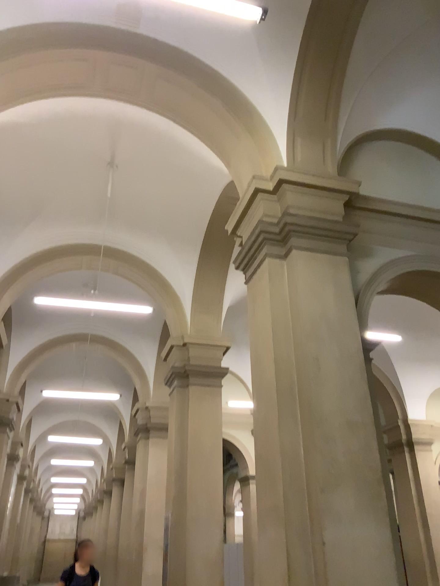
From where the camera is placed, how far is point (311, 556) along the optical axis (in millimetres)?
3330

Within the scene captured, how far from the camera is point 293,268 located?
422 cm

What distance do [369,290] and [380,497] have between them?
185 centimetres

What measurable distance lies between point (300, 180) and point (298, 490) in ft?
8.94

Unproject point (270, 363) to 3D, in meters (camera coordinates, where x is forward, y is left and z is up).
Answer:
(4.04, -0.41, -0.60)

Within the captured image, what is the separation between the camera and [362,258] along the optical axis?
15.5 ft

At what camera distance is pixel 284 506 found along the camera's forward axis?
11.6 ft

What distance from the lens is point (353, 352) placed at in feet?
13.2

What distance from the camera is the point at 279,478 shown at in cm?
363

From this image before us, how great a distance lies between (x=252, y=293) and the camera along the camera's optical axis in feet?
15.0

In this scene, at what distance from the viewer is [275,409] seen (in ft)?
12.6

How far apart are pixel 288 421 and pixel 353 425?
0.48 metres

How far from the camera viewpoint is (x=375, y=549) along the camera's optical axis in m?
3.28

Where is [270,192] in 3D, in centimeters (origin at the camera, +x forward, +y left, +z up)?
(462, -47, 94)

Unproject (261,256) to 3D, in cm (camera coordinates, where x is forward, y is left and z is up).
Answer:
(453, -37, 32)

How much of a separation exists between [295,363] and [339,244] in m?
1.26
